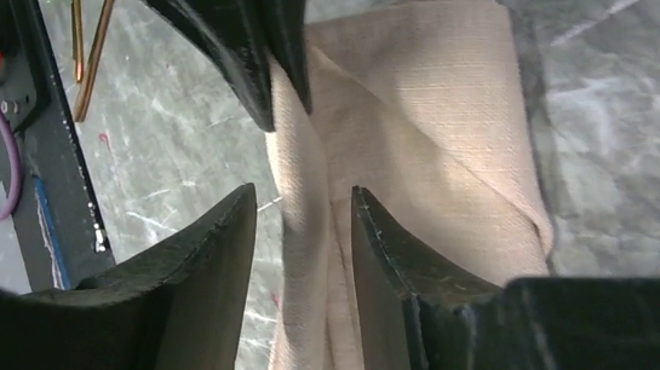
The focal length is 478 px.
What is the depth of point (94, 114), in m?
0.321
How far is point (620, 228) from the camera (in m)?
0.145
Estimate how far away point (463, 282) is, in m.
0.076
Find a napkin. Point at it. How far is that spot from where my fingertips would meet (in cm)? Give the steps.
Where the fingertips would meet: pixel (301, 197), depth ≈ 14.9 cm
Napkin: pixel (443, 118), depth ≈ 14.9 cm
Forward = object depth − fingertip depth = 14.9 − 14.9 = 0.0 cm
Right of the fingertips ≈ 4.5 cm
Down from the fingertips ≈ -2.5 cm
Straight-line distance = √(forward² + right² + down²) = √(0.0² + 4.5² + (-2.5)²) = 5.1 cm
